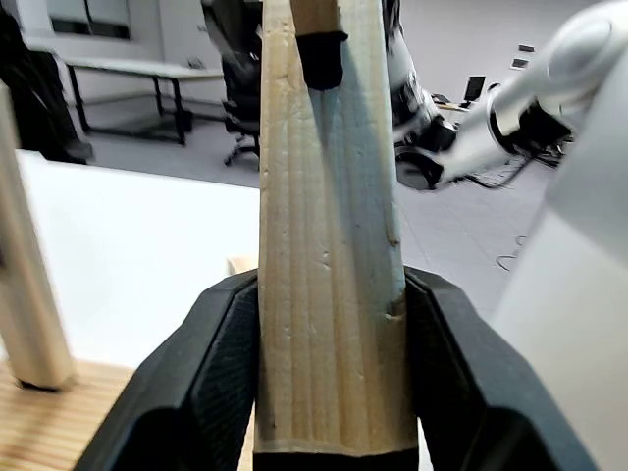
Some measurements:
depth check: the surface at <344, 110> vs the surface at <77, 421>, which is farther
The surface at <77, 421>.

what is distance between the surface at <330, 367> and the surface at <335, 256>
Answer in centimeters.
2.9 cm.

Please give distance of the surface at <319, 256> from the surface at <77, 421>. Answer in centimeters.
24.6 cm.

Determine the distance from the surface at <332, 229> to the surface at <344, 110>. Answer in centimeters.
3.7 cm.

Estimate depth: the surface at <335, 256>. Answer in centimeters.
8.1 cm.

